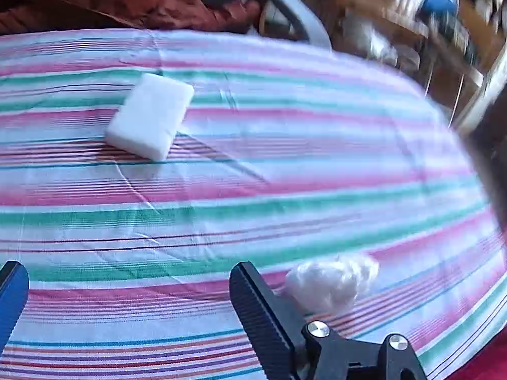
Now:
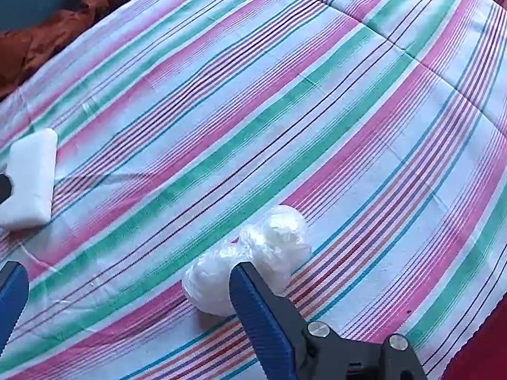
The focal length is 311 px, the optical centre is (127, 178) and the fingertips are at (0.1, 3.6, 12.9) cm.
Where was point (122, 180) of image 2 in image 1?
[242, 171]
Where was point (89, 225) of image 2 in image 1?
[202, 188]
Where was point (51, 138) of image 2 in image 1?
[188, 95]
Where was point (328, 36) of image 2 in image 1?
[399, 175]
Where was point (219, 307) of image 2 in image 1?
[315, 303]
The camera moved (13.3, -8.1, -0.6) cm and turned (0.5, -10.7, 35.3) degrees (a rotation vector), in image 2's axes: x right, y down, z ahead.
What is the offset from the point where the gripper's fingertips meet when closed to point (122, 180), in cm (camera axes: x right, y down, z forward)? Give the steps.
Same point in image 1: (242, 171)
Lens distortion: small
Without the rotation = (242, 171) rotated by (-0.5, 10.7, -35.3) degrees = (282, 84)
Parallax in x = 282 - 122 = 160 px
Pixels from centre = 282 - 127 = 155 px
Depth = (focal length * move right - pixels from centre * move ahead) / parallax = (311 * 13.3 - 155 * (-0.6)) / 160 = (4136.3 - (-93)) / 160 = 4229.3 / 160 = 26.4 cm
Right of the camera = (x - centre x) * depth / focal length = (122 - 127) * 26.4 / 311 = -0.4 cm
Down from the camera = (y - centre y) * depth / focal length = (180 - 178) * 26.4 / 311 = 0.2 cm
From the fingertips = (right, down, depth) - fingertips = (-0.4, 0.2, 26.4) - (0.1, 3.6, 12.9) = (-0.5, -3.4, 13.5) cm
Would the fingertips close on that exact spot? no
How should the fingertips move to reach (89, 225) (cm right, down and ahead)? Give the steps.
Same point in image 1: (202, 188)
Lens distortion: small
Without the rotation = (202, 188) rotated by (-0.5, 10.7, -35.3) degrees = (255, 125)
Parallax in x = 255 - 89 = 166 px
Pixels from centre = 255 - 127 = 128 px
Depth = (focal length * move right - pixels from centre * move ahead) / parallax = (311 * 13.3 - 128 * (-0.6)) / 166 = (4136.3 - (-76.8)) / 166 = 4213.1 / 166 = 25.4 cm
Right of the camera = (x - centre x) * depth / focal length = (89 - 127) * 25.4 / 311 = -3.1 cm
Down from the camera = (y - centre y) * depth / focal length = (225 - 178) * 25.4 / 311 = 3.8 cm
From the fingertips = (right, down, depth) - fingertips = (-3.1, 3.8, 25.4) - (0.1, 3.6, 12.9) = (-3.2, 0.2, 12.5) cm
Would the fingertips close on that exact spot? no
